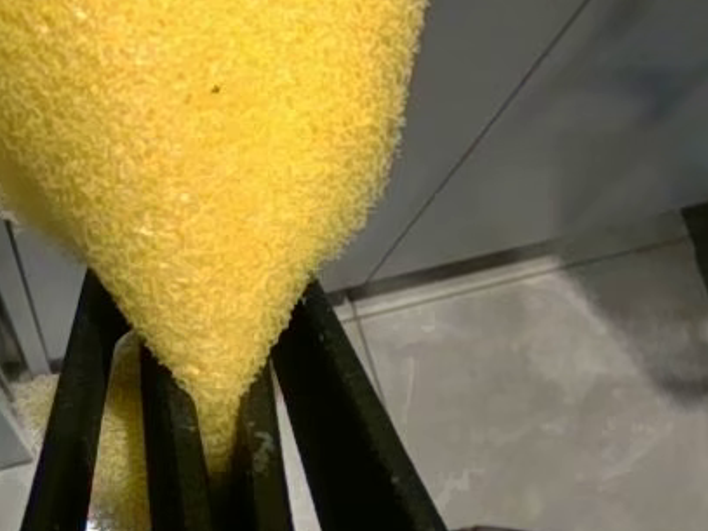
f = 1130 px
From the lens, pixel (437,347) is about 115.7 cm away.
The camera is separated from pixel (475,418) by 113.9 cm.
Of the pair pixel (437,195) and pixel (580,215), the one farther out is pixel (580,215).
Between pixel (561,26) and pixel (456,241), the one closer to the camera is pixel (561,26).
